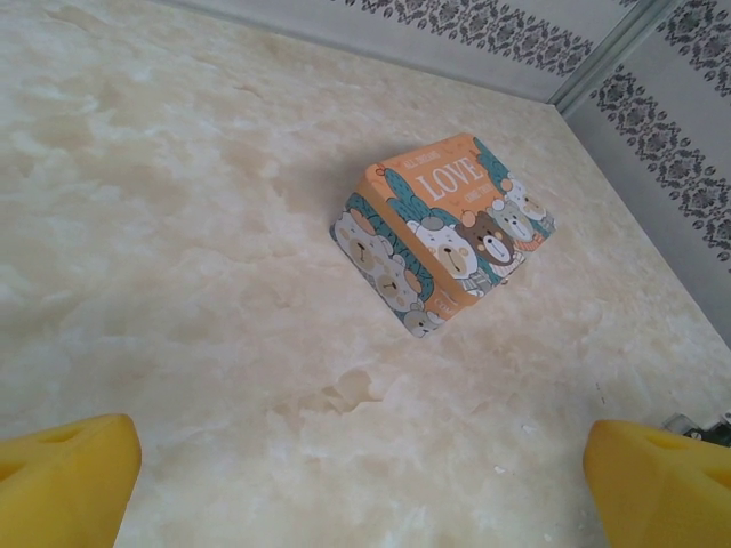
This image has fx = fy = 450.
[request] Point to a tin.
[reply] 444,232
